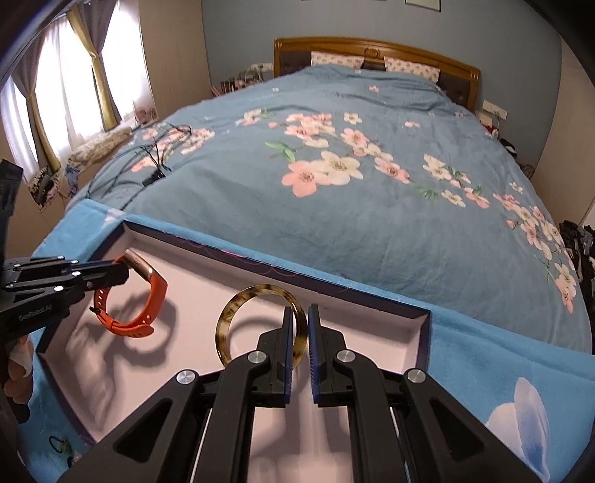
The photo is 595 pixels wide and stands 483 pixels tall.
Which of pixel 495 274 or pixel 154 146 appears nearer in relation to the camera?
pixel 495 274

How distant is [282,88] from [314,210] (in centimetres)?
114.2

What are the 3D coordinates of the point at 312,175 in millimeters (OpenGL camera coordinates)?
(22, 137, -363)

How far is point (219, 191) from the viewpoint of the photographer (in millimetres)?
364

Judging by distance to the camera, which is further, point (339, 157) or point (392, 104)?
point (392, 104)

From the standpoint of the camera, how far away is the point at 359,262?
29.6 centimetres

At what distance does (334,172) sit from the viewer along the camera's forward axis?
0.369 metres

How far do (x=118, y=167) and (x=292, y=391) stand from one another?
0.877 m

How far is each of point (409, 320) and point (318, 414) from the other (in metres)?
0.083

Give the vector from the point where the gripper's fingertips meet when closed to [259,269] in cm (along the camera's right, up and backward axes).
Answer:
(-2.9, 2.8, -2.7)

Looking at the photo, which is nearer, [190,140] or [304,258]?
[304,258]

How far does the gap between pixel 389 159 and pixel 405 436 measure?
539 mm

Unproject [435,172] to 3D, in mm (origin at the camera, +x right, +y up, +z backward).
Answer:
(348, 215, -478)

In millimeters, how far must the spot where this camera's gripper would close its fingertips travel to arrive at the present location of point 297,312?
7

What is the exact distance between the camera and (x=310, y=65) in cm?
143.1

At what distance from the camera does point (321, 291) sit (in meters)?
0.147

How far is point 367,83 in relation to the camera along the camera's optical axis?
1.114 m

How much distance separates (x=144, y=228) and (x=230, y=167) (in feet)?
0.795

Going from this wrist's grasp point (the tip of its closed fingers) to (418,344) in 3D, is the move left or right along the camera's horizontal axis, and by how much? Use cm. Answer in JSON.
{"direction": "right", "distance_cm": 7.4}

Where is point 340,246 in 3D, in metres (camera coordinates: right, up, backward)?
(0.056, 0.015, -0.304)

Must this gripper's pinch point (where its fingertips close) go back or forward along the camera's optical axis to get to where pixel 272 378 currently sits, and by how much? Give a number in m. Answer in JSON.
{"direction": "back", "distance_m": 0.063}

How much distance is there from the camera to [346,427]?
108mm

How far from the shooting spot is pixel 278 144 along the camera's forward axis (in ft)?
1.350

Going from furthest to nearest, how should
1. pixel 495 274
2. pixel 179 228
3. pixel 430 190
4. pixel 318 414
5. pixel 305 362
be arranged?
pixel 430 190
pixel 495 274
pixel 179 228
pixel 305 362
pixel 318 414

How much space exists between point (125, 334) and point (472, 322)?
10.09 inches

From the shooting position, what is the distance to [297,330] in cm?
12.8

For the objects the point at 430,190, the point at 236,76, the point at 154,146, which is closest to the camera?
the point at 430,190
